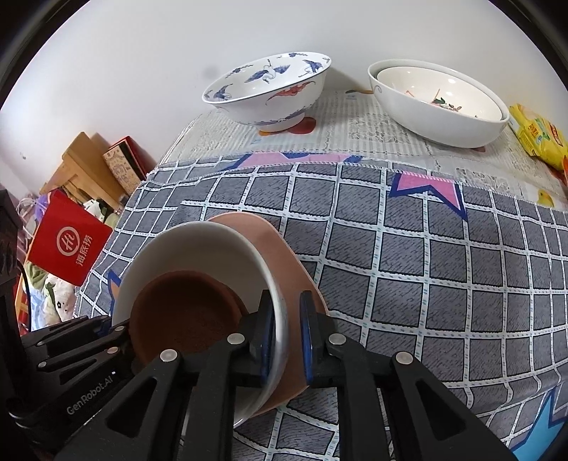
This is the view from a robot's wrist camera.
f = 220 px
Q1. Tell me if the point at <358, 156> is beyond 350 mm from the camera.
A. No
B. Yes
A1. A.

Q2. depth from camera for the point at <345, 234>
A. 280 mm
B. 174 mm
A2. B.

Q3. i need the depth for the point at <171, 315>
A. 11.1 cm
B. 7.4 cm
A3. A.

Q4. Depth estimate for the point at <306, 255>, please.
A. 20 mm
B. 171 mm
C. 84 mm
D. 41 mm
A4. B.

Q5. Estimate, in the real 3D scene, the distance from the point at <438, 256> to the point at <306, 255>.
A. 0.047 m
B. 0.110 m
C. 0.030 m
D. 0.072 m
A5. B.

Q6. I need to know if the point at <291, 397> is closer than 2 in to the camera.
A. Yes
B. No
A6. B.

